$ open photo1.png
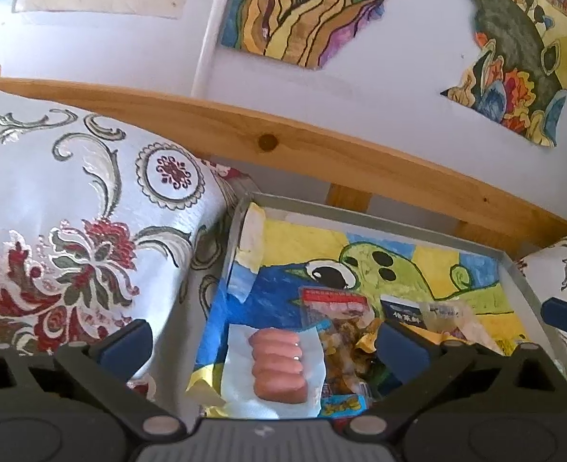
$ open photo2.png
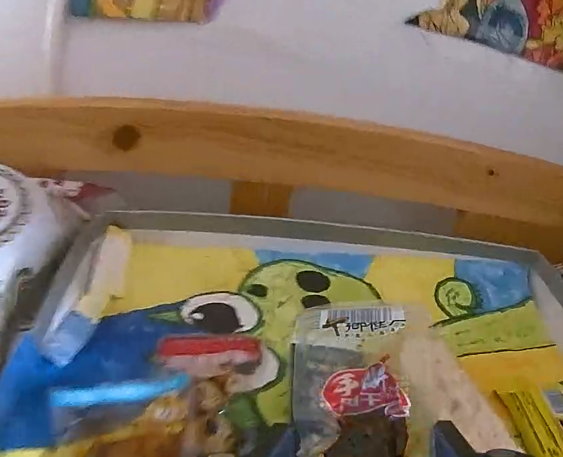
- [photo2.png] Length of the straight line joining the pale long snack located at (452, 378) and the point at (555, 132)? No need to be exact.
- 32cm
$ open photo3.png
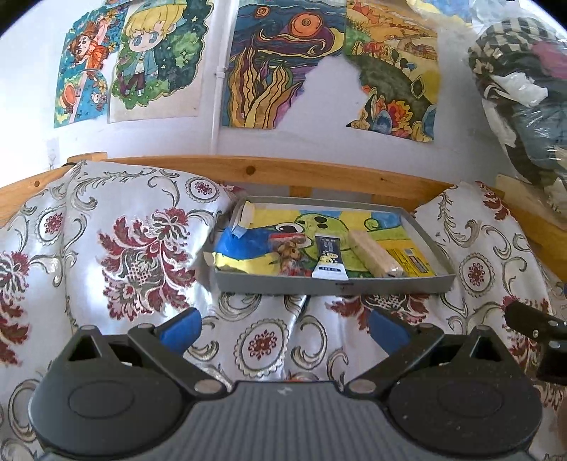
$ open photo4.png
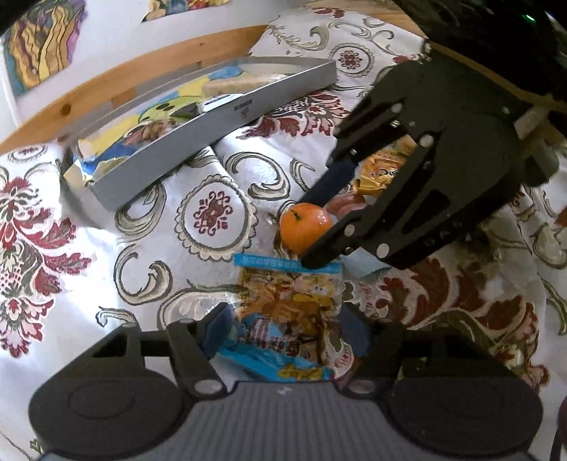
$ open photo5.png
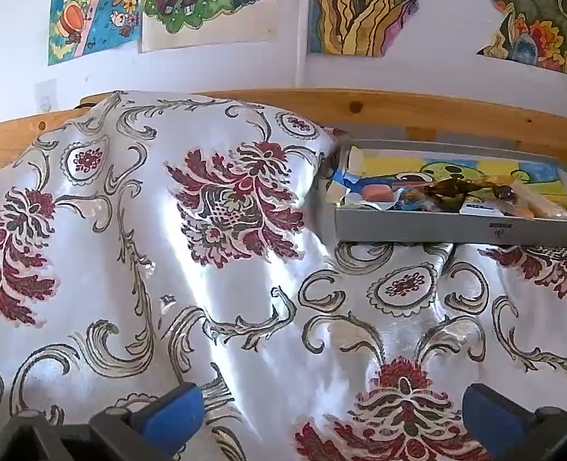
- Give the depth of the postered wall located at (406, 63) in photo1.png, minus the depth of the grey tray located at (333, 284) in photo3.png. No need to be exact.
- 6cm
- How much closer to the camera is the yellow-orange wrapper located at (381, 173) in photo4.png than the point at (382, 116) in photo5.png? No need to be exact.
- 39cm
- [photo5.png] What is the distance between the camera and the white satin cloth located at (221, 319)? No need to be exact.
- 31cm
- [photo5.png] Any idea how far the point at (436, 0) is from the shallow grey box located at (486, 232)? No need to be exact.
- 47cm
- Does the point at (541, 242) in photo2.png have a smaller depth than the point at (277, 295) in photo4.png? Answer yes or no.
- no
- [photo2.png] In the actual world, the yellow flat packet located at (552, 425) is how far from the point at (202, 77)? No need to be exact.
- 38cm
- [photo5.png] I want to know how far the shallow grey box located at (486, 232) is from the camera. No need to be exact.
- 38cm
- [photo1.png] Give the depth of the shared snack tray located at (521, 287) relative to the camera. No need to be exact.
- 36cm
